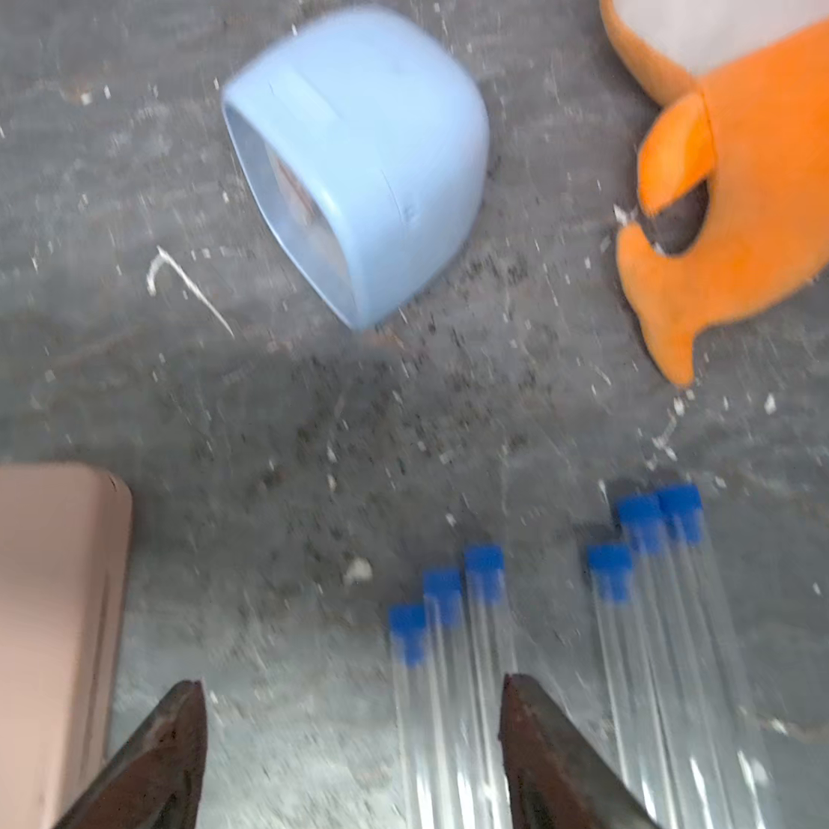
[request] How far are the tips of the gripper jaws from the test tube at x=727, y=684? Round it.
[reply] 18 centimetres.
[request] For the gripper to line up with the pale blue alarm clock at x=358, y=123, what vertical move in the gripper frame is needed? Round it.
[reply] Up by 10 centimetres.
[request] 6 centimetres forward along the gripper axis — would that still leave it short of the pale blue alarm clock?
[reply] Yes.
[request] How far would my fingertips travel in a straight line to get to the blue stopper at x=407, y=615? Round it.
[reply] 12 centimetres.
